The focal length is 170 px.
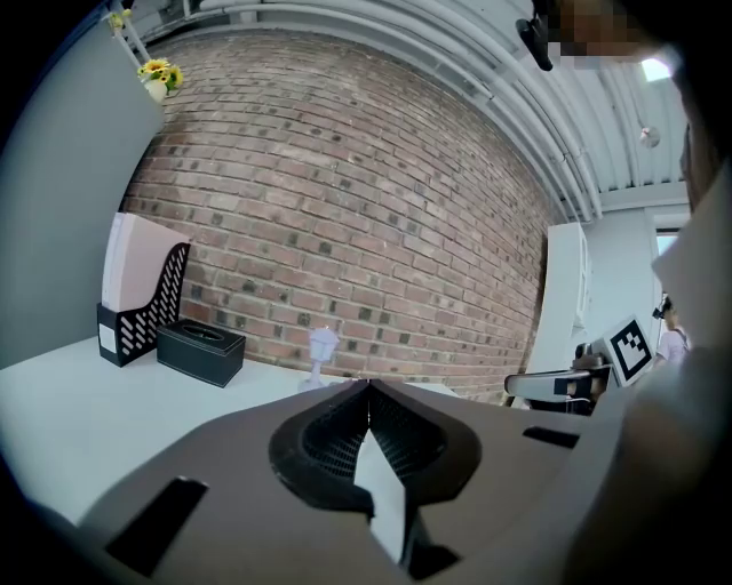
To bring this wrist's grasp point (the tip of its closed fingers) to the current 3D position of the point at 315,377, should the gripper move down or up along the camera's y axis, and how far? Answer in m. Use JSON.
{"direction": "down", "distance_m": 0.170}

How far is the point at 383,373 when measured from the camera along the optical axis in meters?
0.627

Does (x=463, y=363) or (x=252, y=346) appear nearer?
(x=252, y=346)

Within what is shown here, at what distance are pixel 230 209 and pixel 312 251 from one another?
1.013 feet

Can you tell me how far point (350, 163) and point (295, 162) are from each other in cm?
19.3

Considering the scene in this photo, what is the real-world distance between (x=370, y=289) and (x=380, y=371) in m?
0.317

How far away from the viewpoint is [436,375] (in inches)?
27.90

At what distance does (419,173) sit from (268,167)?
0.578 metres

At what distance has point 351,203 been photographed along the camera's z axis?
1.801ft

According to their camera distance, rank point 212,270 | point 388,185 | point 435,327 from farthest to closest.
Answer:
1. point 435,327
2. point 388,185
3. point 212,270

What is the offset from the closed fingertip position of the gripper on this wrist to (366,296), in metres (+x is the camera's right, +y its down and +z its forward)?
(-0.006, -0.042, 0.476)

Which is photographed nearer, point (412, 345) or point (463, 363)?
point (412, 345)

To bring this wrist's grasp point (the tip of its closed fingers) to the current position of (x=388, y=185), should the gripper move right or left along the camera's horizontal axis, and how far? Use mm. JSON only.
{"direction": "right", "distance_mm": 75}

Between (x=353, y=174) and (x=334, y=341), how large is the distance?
559mm

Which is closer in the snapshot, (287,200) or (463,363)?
(287,200)

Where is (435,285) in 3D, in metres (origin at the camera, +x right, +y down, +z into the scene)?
(0.280, -0.033, 0.670)

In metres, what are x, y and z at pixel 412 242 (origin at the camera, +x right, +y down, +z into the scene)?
(0.175, -0.191, 0.626)

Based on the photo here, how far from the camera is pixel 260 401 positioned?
0.323 m

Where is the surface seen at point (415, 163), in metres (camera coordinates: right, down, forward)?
(0.209, -0.546, 0.612)

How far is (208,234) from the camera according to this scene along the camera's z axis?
1.372 ft

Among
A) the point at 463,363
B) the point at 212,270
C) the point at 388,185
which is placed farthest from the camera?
the point at 463,363

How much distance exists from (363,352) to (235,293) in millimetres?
469

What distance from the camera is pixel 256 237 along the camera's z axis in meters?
0.468

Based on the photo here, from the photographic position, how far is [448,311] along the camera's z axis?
70.1 centimetres

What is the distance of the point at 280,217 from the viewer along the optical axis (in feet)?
1.592

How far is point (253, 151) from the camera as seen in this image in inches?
16.94

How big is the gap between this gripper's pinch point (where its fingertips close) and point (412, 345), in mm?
595
